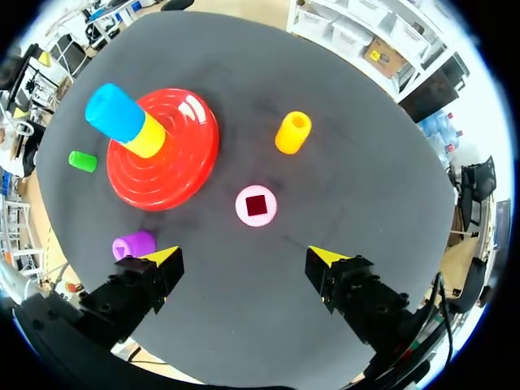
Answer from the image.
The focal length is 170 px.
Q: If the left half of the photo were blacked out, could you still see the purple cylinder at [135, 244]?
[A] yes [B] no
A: B
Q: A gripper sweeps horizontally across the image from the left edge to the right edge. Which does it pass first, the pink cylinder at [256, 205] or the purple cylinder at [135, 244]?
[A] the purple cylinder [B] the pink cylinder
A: A
